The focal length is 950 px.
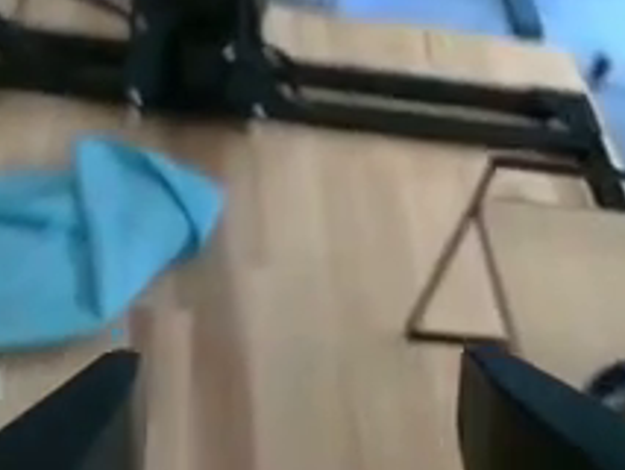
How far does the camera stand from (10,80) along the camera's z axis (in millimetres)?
813

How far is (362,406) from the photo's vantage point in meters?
0.67

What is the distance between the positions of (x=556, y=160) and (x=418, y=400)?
33.4 cm

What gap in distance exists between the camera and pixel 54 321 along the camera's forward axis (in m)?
0.64

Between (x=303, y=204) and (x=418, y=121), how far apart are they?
0.540 ft

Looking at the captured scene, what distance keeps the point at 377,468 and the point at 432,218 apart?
0.854 ft

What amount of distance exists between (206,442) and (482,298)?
270mm

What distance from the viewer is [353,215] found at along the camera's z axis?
2.649 feet

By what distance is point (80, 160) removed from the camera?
2.350 feet

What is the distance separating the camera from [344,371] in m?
0.69

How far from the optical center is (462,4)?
9.440 ft

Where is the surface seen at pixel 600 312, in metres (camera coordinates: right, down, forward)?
(0.166, 0.045, 0.572)

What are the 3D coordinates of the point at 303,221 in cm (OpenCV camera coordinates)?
(-0.9, -1.1, 78.7)

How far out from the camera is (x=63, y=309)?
25.26 inches

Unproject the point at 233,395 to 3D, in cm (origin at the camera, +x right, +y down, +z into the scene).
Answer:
(-5.5, 11.0, 65.1)

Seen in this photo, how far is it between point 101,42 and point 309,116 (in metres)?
0.20

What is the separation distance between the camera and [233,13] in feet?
2.55

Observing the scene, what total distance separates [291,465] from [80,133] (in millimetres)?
345
